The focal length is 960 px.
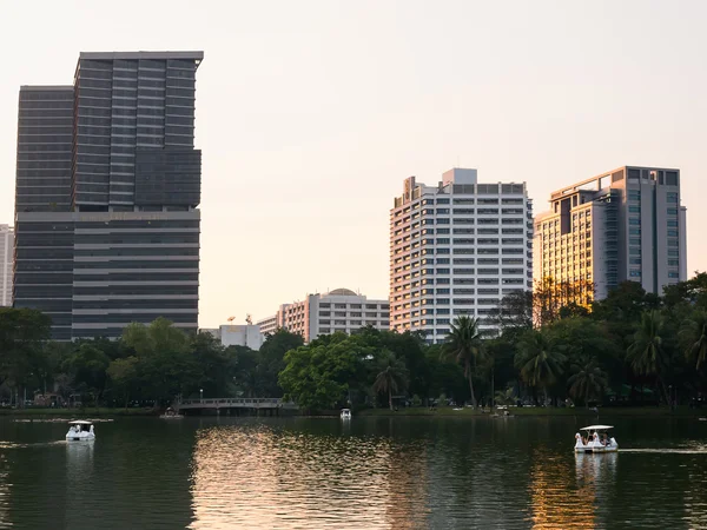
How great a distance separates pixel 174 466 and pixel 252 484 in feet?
48.4

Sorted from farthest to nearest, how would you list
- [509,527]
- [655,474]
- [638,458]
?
[638,458], [655,474], [509,527]

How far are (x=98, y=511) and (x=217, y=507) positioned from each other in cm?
565

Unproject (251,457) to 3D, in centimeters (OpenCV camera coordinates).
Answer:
(-843, 1594, 7906)

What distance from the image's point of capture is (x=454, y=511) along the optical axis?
146 feet

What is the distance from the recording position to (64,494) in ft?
174

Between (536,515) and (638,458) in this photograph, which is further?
(638,458)

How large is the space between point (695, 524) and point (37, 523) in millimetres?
28293

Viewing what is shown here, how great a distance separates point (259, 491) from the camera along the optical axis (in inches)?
2099

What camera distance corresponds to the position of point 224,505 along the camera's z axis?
47344 mm

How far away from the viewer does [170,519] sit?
140 ft

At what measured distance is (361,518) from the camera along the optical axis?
139 ft

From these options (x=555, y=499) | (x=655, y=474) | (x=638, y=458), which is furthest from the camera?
(x=638, y=458)

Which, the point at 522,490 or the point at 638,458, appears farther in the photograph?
the point at 638,458

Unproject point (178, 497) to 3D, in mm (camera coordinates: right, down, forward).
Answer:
(-9282, 12344, 50688)

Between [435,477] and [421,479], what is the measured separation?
5.30 ft

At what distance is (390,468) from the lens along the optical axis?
66.8 metres

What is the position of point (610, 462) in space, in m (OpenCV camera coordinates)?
(18.89, 14.48, 70.12)

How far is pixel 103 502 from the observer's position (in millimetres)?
48969

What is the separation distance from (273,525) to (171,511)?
704 cm

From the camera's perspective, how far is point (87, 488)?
5562cm

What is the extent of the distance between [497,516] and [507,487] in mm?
11575

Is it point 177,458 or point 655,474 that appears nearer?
point 655,474
